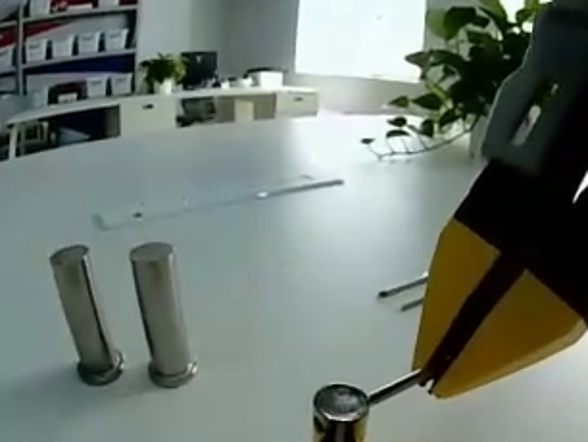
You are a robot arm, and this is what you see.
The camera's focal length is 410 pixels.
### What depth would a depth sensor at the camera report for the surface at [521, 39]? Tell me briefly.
Estimated at 63.7 centimetres.

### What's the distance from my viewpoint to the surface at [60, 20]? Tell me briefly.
402.9 centimetres from the camera.

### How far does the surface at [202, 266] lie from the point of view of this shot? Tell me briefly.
29.2 centimetres.

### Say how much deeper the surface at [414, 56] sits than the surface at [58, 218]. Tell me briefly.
About 37.2 centimetres further away.

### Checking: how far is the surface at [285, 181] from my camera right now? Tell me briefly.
51.1 centimetres from the camera.

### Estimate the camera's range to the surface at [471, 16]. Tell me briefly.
Roughly 65.8 centimetres from the viewpoint.

